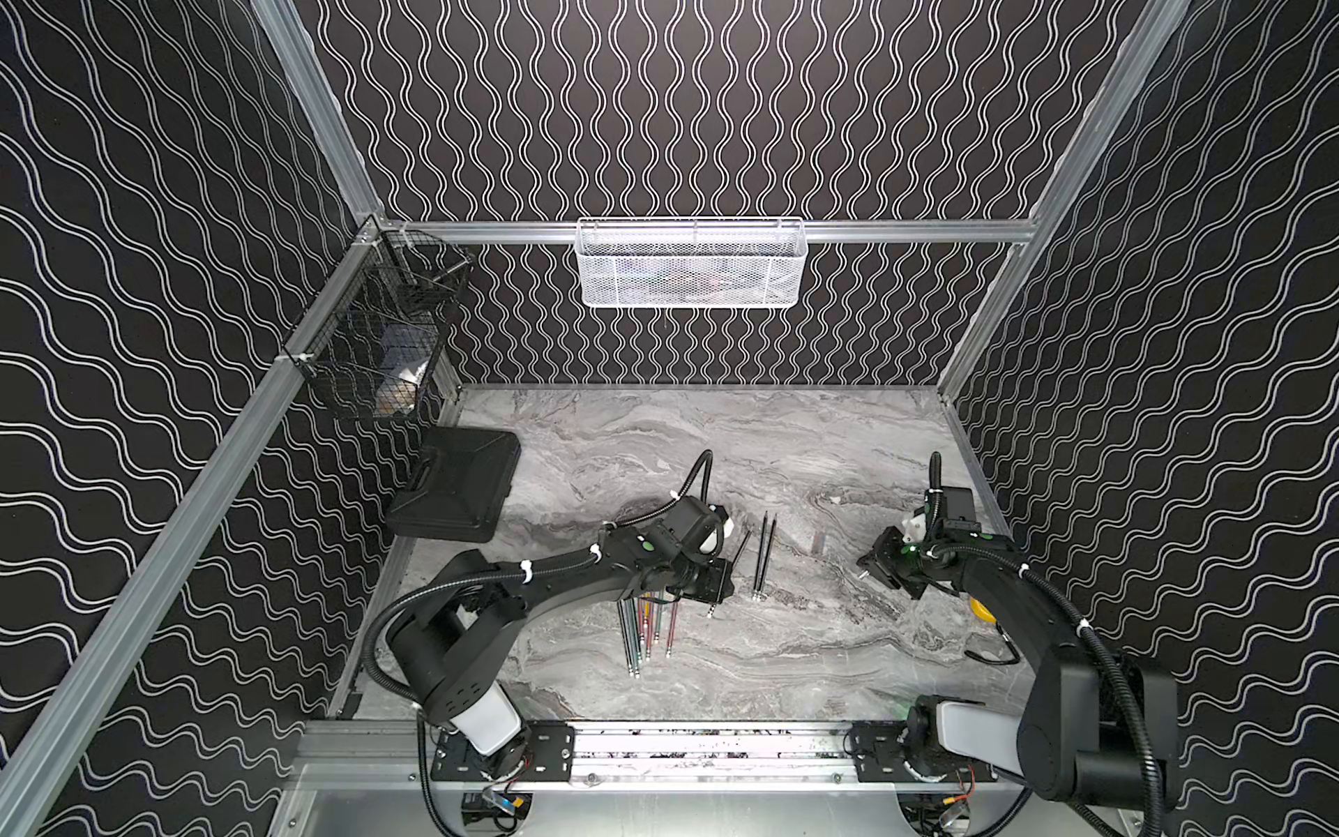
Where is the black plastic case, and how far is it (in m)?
(464, 474), 1.005 m
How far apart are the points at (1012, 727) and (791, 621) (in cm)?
39.9
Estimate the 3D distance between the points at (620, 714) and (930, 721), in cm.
43.6
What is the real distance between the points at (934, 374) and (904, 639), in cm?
67.0
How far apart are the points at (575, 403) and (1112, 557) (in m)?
1.02
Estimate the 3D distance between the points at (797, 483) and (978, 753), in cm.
56.1
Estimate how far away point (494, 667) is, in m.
0.47
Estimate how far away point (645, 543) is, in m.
0.65
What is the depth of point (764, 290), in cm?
91.4
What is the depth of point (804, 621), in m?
0.89
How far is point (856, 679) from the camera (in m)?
0.83
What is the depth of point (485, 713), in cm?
57.1
